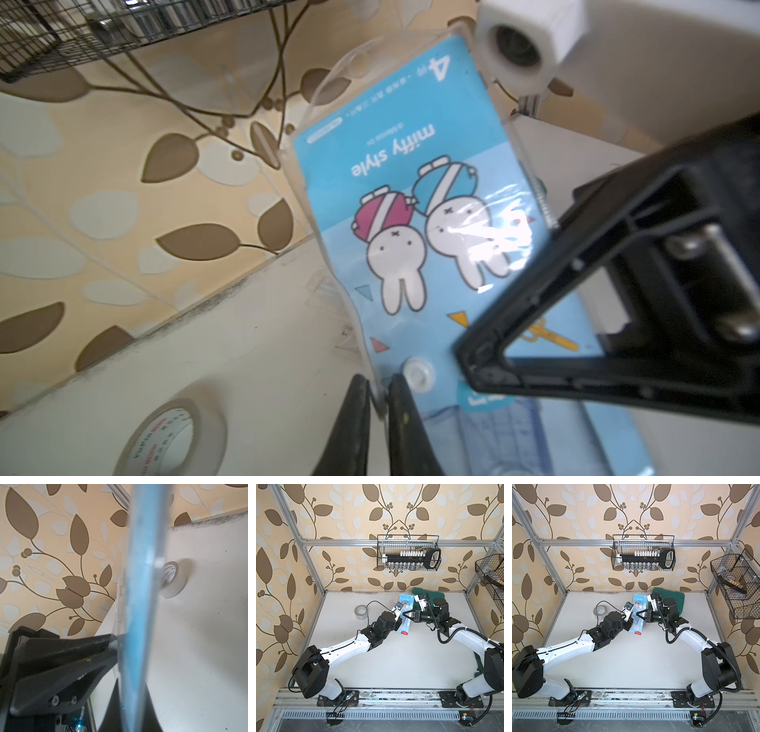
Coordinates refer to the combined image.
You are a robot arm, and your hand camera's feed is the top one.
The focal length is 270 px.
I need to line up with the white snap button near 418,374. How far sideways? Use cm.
right: 1.5

